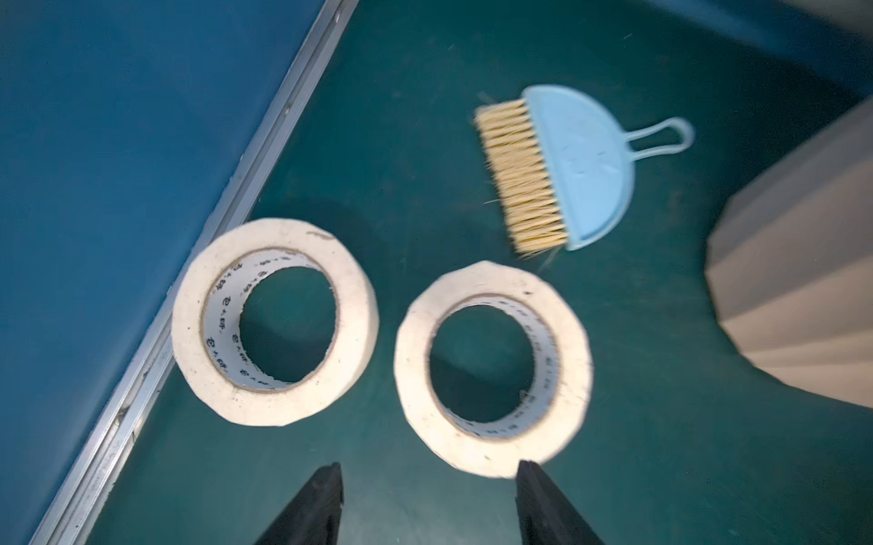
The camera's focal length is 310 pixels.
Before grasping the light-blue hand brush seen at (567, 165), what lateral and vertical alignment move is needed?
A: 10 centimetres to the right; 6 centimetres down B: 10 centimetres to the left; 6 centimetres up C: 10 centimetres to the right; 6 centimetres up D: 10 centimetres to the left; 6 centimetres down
C
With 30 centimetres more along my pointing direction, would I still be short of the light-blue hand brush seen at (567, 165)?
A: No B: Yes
A
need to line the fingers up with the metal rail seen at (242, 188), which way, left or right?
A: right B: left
B
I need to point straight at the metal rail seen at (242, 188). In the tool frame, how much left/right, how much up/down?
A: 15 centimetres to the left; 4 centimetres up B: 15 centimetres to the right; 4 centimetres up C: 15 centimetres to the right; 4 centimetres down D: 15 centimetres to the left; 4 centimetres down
A
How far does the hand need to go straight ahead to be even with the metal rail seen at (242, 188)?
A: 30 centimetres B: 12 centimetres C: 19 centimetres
C
